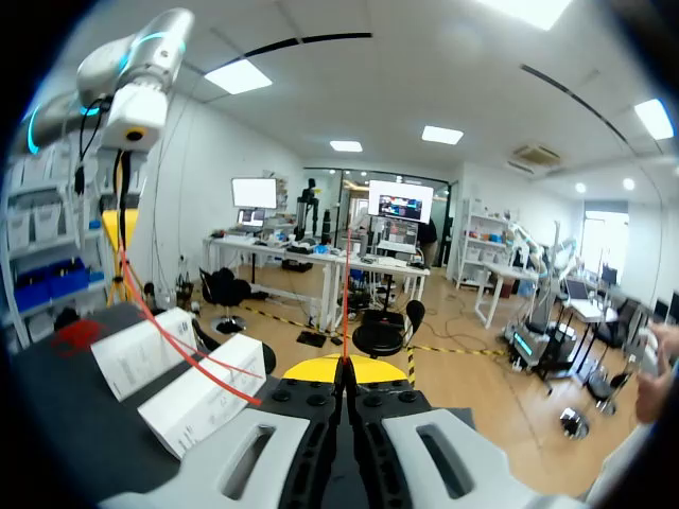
Estimate the distance from the camera to point (344, 90). (in meters)
Answer:
The depth is 2.18 meters.
How far does point (172, 206) lie from the point of view of this shot (meters)?
Answer:
Depth: 2.14 meters.
From the camera's point of view, is point (315, 334) more than 0.8 meters away? Yes or no?
Answer:
yes
Give the depth of point (202, 106) relative to the camera. (in meters)
Answer:
Its depth is about 2.10 meters.
